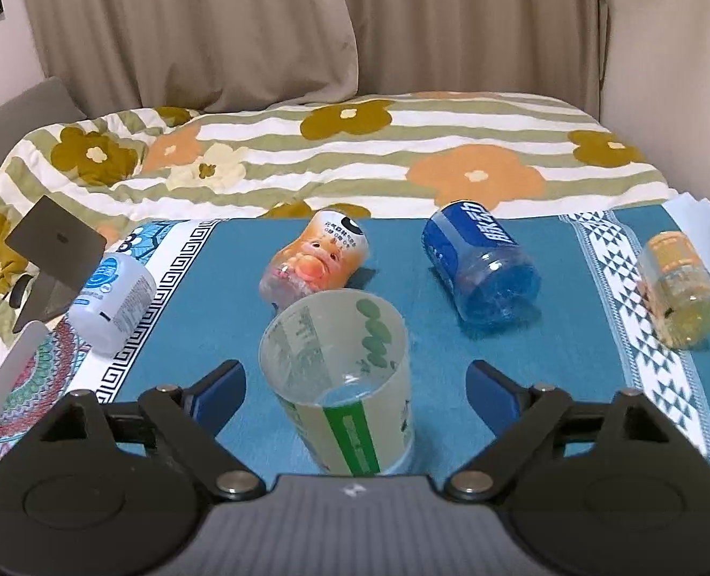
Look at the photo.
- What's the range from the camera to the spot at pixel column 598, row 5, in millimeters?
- 877 millimeters.
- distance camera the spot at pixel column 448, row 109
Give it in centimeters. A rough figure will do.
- Roughly 102 centimeters.
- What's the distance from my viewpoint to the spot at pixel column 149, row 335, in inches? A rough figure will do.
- The depth is 13 inches.
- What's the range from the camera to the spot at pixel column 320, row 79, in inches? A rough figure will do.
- Close to 49 inches.
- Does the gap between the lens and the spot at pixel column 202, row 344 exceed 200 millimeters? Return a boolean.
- true
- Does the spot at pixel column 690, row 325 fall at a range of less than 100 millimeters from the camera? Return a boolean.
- false
